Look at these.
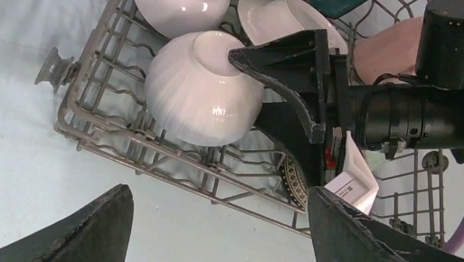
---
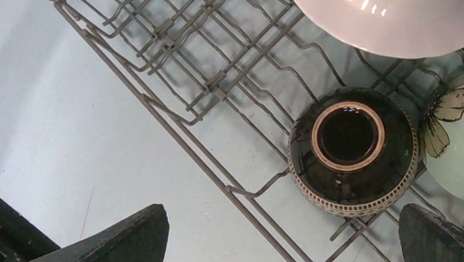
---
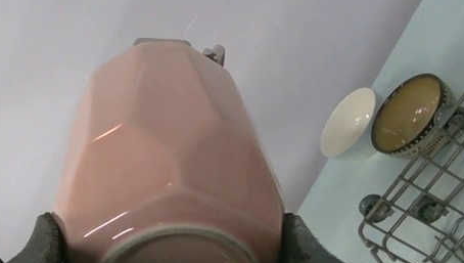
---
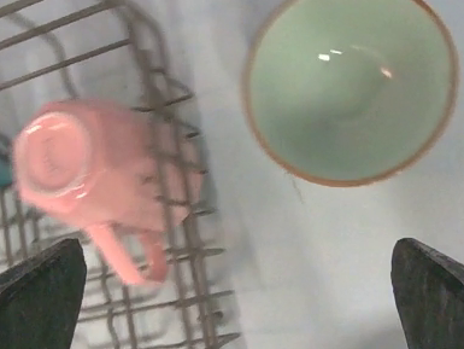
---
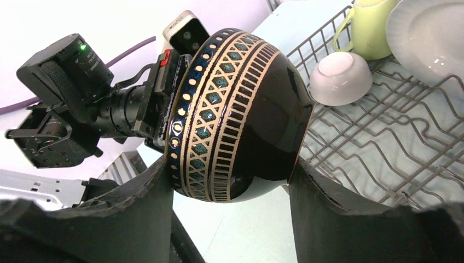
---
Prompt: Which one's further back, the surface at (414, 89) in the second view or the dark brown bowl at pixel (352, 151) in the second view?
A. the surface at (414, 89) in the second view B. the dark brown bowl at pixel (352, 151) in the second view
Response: A

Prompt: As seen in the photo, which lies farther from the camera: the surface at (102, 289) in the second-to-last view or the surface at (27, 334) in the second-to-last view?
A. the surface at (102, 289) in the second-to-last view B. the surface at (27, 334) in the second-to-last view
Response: A

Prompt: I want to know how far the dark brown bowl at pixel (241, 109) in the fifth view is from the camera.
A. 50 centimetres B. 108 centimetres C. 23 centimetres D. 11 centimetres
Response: D

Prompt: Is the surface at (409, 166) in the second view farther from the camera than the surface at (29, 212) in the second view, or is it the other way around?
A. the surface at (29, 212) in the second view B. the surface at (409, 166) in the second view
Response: A

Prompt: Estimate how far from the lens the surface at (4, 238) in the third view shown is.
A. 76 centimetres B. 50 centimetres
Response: A

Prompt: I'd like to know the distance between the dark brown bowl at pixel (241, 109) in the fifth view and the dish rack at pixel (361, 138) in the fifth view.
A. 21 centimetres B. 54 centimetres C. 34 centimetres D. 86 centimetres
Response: C

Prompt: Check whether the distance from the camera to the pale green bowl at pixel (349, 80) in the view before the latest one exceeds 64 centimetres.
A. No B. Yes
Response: A

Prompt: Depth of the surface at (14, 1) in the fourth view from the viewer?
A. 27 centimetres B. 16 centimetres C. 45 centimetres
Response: C

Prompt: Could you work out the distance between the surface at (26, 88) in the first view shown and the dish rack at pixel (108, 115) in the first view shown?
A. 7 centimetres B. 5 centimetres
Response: A

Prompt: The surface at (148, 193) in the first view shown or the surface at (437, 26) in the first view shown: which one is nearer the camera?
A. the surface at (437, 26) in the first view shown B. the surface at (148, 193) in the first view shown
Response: A

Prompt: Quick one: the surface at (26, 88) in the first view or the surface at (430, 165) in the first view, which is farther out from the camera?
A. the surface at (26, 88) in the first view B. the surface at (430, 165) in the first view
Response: B

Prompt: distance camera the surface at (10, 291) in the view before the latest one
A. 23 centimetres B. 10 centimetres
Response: B

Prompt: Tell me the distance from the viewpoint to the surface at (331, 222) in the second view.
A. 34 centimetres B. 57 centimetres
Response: A

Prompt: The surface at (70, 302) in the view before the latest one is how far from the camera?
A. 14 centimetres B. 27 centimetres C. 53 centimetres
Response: A

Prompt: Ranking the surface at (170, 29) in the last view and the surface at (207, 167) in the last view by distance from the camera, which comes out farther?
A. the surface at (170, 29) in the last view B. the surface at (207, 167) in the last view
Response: A

